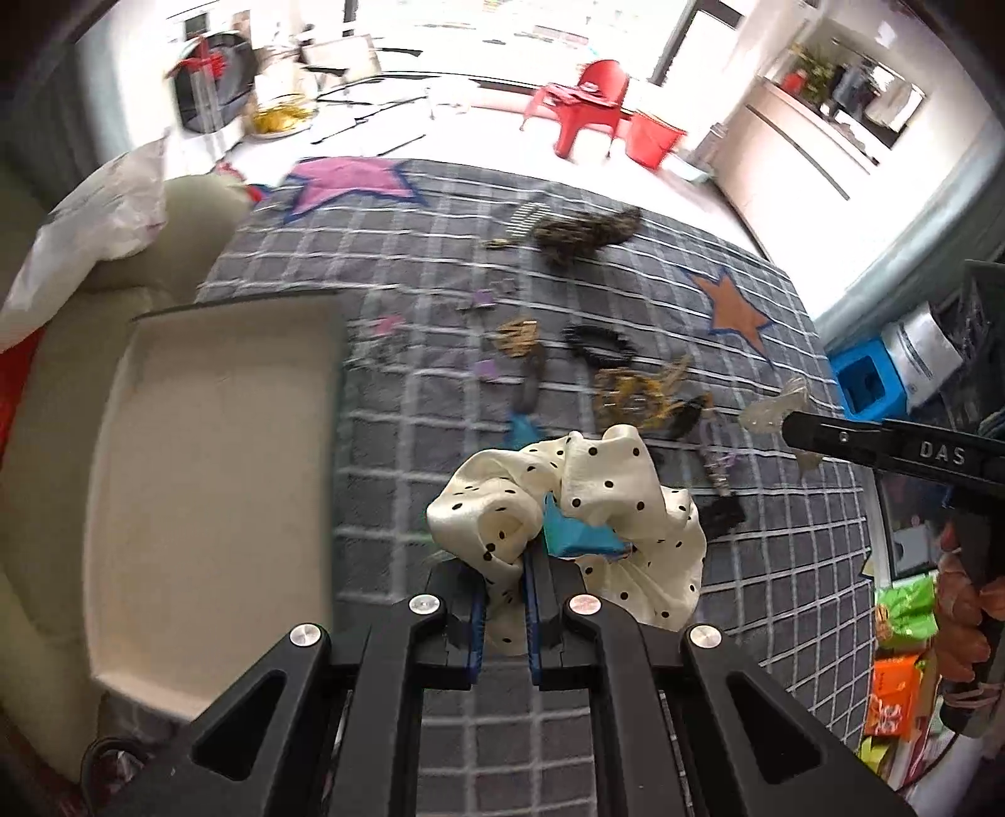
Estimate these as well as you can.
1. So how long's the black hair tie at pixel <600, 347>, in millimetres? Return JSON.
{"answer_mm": 62}
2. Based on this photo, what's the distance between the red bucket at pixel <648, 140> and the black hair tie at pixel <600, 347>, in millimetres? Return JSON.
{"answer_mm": 2059}
